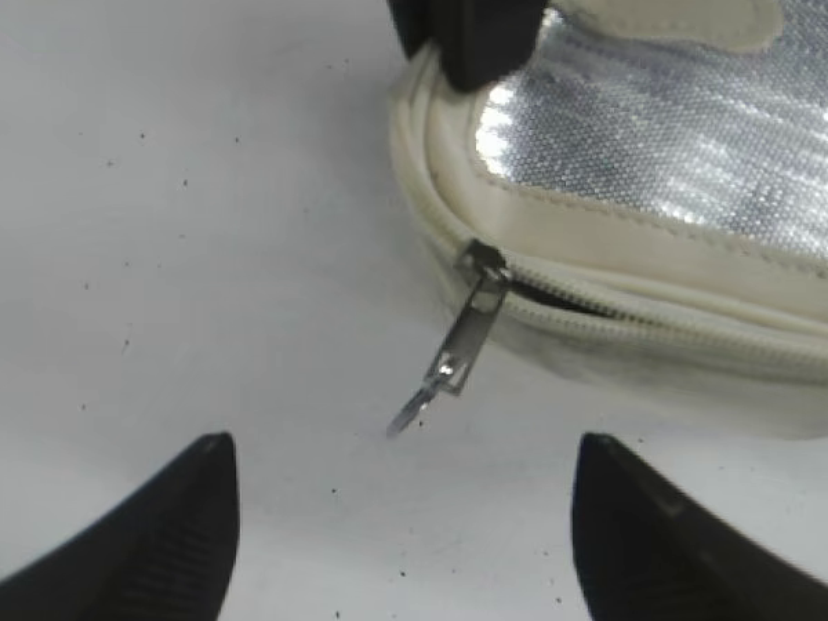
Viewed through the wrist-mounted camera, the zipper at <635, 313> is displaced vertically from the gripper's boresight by 1 in up.
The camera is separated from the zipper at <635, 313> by 5 in.
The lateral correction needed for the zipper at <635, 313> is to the right.
